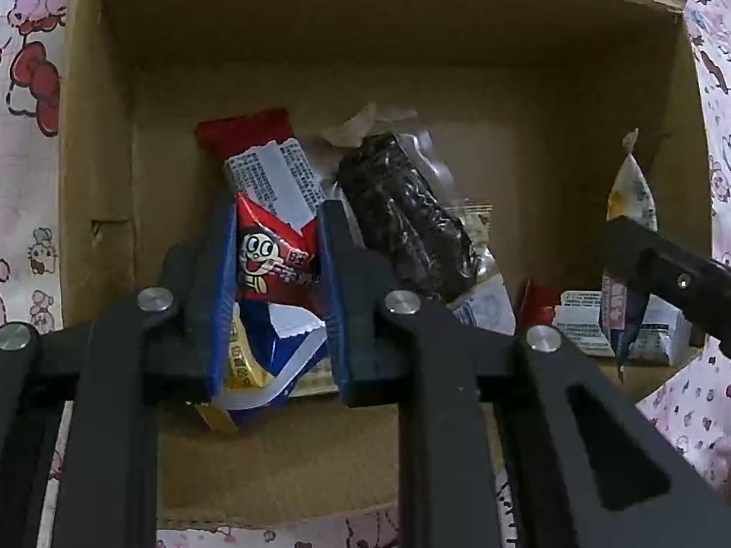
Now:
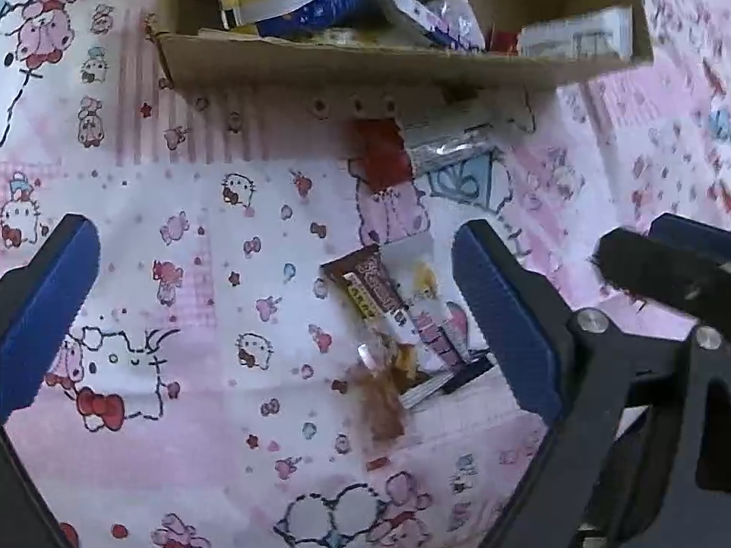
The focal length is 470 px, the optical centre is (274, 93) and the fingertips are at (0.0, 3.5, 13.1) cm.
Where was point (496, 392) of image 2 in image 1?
out of view
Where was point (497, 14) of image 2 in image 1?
[531, 261]
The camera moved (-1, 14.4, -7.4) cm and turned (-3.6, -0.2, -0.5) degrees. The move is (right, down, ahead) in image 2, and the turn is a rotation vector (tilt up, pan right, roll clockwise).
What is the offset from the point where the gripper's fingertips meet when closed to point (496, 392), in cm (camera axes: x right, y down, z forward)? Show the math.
Same point in image 1: out of view, so can't triangulate
Depth ≈ 19.7 cm
Right of the camera ≈ 12.2 cm
Down from the camera ≈ 16.4 cm
Offset = (right, down, depth) − fingertips = (12.2, 16.4, 19.7) − (0.0, 3.5, 13.1) = (12.2, 12.9, 6.6) cm
Between the fingers? no
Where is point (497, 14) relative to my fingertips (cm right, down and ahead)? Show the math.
Same point in image 1: (531, 261)
Lens distortion: too large to triangulate
Depth ≈ 31.2 cm
Right of the camera ≈ 16.3 cm
Down from the camera ≈ -5.7 cm
Offset = (right, down, depth) − fingertips = (16.3, -5.7, 31.2) − (0.0, 3.5, 13.1) = (16.3, -9.2, 18.1) cm
Between the fingers? no
